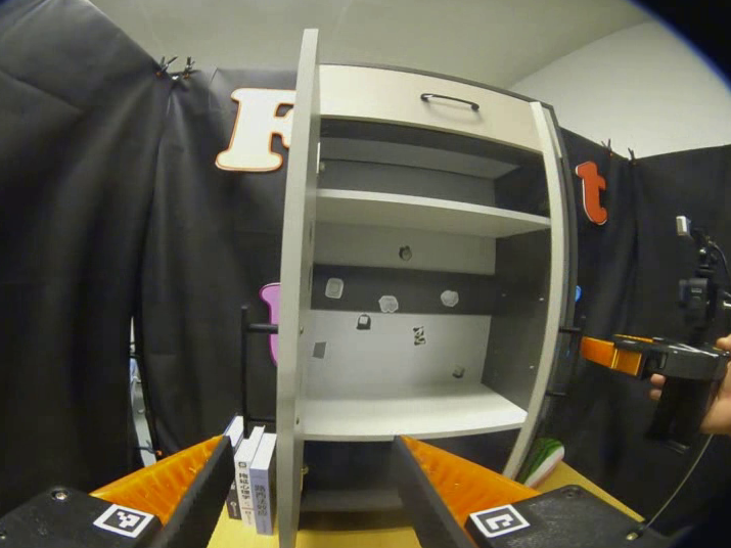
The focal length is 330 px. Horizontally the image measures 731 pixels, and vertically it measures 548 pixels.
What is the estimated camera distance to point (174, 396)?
72.3cm

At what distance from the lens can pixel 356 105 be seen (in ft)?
1.642

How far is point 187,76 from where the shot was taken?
2.412ft

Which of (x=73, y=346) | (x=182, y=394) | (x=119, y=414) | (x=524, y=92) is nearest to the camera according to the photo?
(x=73, y=346)

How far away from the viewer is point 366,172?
0.779 m

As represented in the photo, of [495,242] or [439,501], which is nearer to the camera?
[439,501]

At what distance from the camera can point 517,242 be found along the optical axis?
71.1 centimetres

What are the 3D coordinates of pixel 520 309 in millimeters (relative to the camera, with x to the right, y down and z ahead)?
(353, 82, 675)

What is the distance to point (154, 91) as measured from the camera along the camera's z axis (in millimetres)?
634

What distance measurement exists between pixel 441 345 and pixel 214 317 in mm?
593

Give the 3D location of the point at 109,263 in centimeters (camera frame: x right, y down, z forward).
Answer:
(-55.8, -4.0, 56.2)

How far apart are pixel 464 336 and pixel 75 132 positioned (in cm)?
102.3

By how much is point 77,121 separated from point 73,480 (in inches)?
32.62

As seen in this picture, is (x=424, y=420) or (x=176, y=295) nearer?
(x=424, y=420)

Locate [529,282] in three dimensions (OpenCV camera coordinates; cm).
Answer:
(36.2, 1.5, 65.7)

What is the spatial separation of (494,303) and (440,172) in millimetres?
402

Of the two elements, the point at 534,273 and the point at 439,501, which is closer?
the point at 439,501

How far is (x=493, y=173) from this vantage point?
748 millimetres

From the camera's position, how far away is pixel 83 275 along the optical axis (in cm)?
46.8

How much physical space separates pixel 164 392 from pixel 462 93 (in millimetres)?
1077

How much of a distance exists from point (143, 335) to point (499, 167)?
3.318ft

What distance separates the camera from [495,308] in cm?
79.4

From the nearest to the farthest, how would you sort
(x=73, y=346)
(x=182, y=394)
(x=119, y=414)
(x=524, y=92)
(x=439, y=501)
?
(x=439, y=501) < (x=73, y=346) < (x=119, y=414) < (x=182, y=394) < (x=524, y=92)
